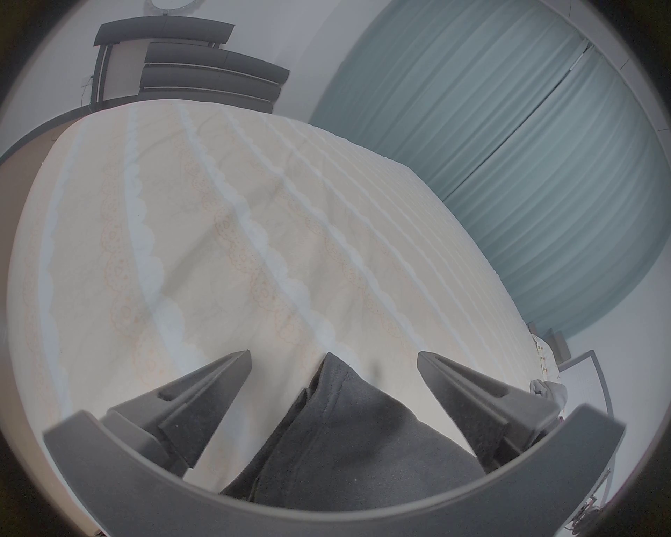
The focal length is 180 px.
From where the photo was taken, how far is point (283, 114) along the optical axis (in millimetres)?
1495

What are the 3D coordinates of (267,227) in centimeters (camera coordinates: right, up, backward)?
(-5.6, 3.4, -14.5)

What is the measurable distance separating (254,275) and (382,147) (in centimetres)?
168.5

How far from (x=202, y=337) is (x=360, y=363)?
104mm

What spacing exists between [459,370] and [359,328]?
0.085m

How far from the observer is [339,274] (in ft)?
0.527

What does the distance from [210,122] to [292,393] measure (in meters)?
0.341

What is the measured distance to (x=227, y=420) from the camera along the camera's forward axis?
0.065 m

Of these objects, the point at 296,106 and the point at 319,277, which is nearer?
the point at 319,277

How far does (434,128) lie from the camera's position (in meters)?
1.055

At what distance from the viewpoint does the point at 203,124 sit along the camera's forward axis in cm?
17.8

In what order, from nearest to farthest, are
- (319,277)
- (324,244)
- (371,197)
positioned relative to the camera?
(319,277) < (324,244) < (371,197)

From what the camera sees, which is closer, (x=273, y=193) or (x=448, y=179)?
(x=273, y=193)

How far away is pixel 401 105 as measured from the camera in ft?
3.679

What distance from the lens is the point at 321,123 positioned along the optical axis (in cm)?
161.9

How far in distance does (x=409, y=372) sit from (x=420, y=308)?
0.085 meters

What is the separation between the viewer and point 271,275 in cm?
12.4

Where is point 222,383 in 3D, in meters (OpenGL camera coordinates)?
(-0.048, -0.050, -0.063)

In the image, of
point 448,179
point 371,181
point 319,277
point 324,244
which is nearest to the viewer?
point 319,277

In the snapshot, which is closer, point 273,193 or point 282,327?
point 282,327

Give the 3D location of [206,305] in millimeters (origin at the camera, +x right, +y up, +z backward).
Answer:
(-72, -21, -89)

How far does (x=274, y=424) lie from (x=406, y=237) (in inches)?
11.74

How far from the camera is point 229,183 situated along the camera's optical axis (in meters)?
0.149
